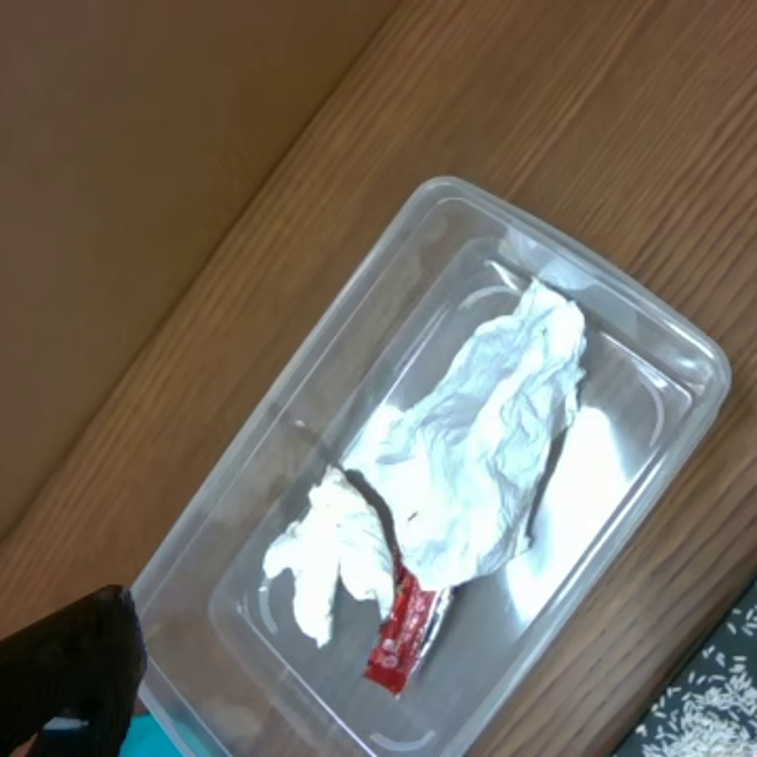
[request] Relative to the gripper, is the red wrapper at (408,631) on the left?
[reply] yes
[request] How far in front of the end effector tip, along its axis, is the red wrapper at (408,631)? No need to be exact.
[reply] 9 inches
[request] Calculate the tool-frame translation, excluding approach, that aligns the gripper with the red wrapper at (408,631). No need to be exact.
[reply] 1 inch left; 9 inches down
